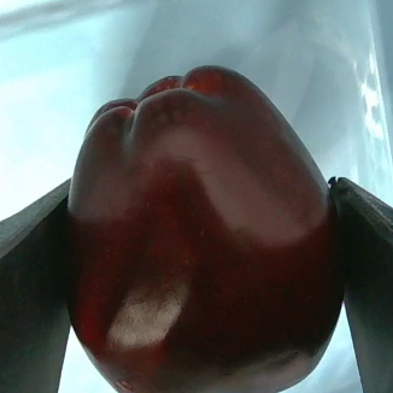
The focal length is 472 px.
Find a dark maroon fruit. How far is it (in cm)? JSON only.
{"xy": [204, 260], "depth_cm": 10.0}
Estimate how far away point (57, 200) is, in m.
0.121
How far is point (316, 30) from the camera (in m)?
0.167
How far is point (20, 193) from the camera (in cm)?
16.4
